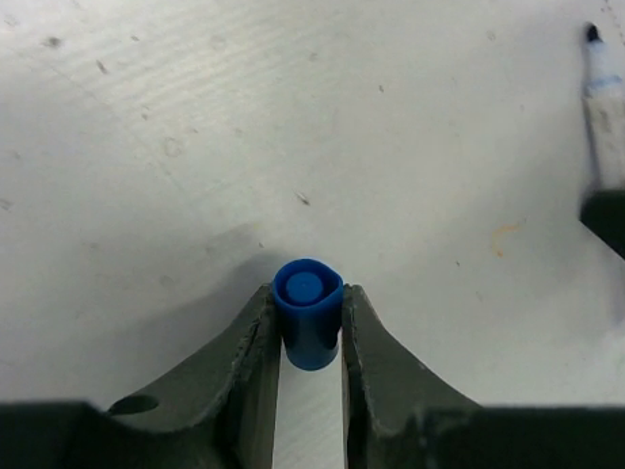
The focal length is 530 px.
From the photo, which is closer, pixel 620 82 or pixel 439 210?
pixel 439 210

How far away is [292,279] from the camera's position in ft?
0.42

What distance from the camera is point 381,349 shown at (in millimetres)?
94

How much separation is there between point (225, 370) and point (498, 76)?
5.64 inches

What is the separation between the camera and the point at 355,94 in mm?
155

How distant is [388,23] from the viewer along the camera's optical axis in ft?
0.51

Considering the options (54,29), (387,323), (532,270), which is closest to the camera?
(54,29)

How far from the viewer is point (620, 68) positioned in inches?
8.11

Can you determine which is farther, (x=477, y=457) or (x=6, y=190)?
(x=6, y=190)

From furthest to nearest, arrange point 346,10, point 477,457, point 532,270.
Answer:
point 532,270, point 346,10, point 477,457

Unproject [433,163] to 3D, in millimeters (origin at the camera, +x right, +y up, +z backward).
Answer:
(40, 24, -171)

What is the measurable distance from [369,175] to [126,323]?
0.261ft

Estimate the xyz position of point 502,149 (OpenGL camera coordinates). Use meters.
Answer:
(0.068, 0.030, -0.184)

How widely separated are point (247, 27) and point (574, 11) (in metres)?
0.13

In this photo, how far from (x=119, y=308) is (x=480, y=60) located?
5.36 inches

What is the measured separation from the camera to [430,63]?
165 millimetres

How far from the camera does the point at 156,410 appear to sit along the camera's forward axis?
0.07 m

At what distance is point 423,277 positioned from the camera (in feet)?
0.58

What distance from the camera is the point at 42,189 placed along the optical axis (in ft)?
0.41

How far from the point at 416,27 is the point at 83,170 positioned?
0.10 meters

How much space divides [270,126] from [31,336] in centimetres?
7.8

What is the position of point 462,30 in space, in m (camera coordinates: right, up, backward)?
(0.050, 0.068, -0.169)
